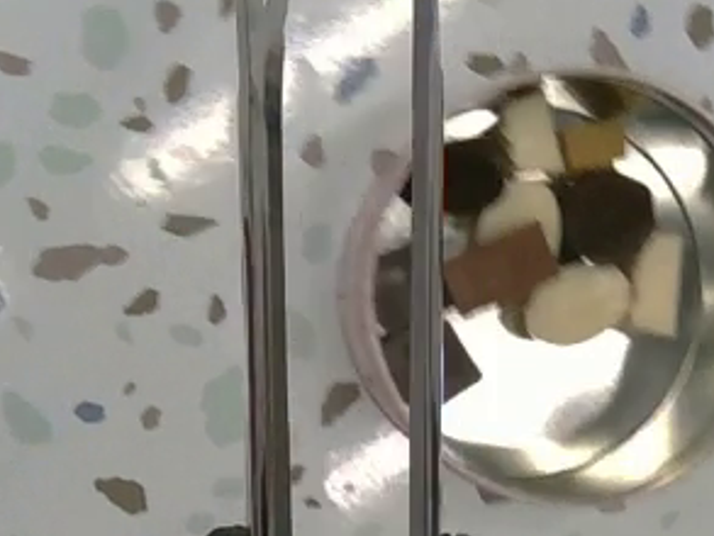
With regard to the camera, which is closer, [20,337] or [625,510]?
[20,337]

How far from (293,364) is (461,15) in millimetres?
138

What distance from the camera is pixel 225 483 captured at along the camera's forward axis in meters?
0.333

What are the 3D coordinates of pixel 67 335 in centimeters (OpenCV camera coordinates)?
(-9.9, 2.3, 32.8)

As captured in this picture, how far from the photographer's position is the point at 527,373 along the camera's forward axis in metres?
0.342

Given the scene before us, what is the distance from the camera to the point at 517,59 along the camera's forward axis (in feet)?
1.157

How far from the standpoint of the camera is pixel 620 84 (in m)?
0.305

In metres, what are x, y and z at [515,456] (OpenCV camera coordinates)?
(0.058, 0.069, 0.343)

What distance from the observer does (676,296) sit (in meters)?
0.329

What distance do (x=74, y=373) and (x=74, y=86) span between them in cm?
9.7

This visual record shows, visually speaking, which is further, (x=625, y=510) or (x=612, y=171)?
(x=625, y=510)

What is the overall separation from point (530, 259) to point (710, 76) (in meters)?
0.114

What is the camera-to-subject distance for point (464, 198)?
0.318 metres

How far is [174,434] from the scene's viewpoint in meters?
0.331

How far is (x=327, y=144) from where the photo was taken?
13.49 inches

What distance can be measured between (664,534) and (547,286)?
0.375ft

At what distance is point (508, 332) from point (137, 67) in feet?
0.515

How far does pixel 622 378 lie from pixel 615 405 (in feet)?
0.034

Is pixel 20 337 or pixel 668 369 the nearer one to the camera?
pixel 20 337

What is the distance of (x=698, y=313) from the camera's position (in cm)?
33.8

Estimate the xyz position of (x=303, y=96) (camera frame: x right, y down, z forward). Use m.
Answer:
(-0.018, -0.059, 0.342)
